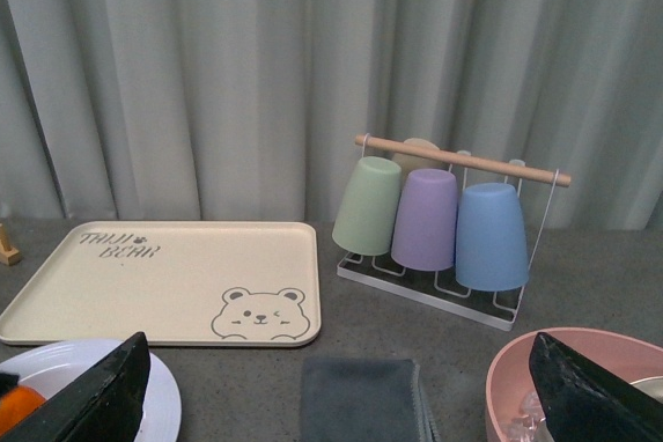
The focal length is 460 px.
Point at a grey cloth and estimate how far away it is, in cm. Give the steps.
Pixel: (368, 426)
Opposite edges: (301, 418), (433, 418)
Apparent size = 433 - 301 = 132 px
Physical size ≈ 12.3 cm
Distance from the camera = focal length × physical size / apparent size = 460 × 12.3 / 132 = 42.9 cm
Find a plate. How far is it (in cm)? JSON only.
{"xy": [46, 368], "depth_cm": 45.2}
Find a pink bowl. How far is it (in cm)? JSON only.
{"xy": [633, 359], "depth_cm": 39.2}
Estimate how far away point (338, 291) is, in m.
0.620
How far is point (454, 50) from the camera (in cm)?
66.0
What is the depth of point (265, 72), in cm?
65.0
